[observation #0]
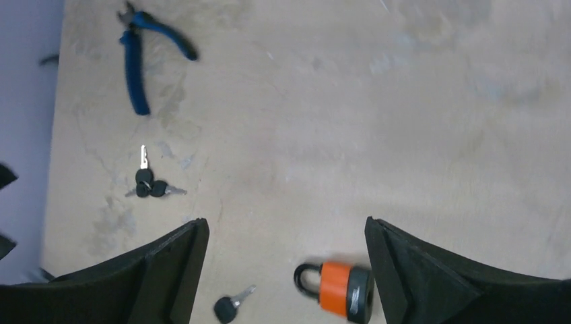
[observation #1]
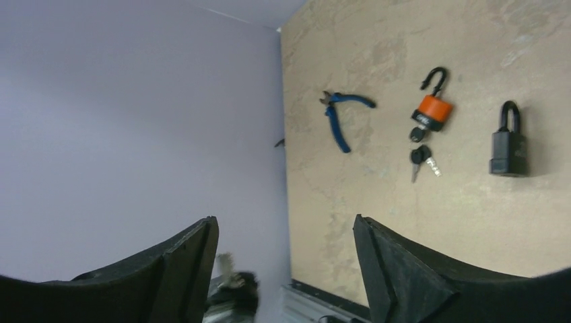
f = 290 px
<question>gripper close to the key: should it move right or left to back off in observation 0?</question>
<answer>right</answer>
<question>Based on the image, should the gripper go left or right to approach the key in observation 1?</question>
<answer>right</answer>
